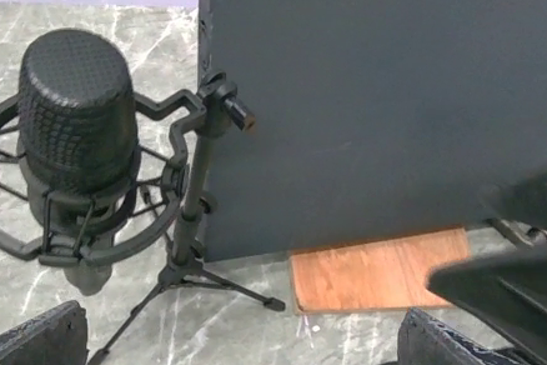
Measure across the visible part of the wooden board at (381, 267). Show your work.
Physical size ≈ 7.8 cm
Endpoints: (377, 241), (388, 309)
Size in the image = √((388 − 377)² + (309 − 241)²) = 69 px
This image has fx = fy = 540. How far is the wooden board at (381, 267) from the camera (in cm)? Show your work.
Depth = focal length × physical size ÷ size in the image = 540 × 7.8 ÷ 69 = 61.0 cm
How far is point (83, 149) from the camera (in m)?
0.197
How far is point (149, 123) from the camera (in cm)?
62.6
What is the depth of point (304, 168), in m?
0.495
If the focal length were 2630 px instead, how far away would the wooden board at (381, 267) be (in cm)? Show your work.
Depth = focal length × physical size ÷ size in the image = 2630 × 7.8 ÷ 69 = 297.3 cm
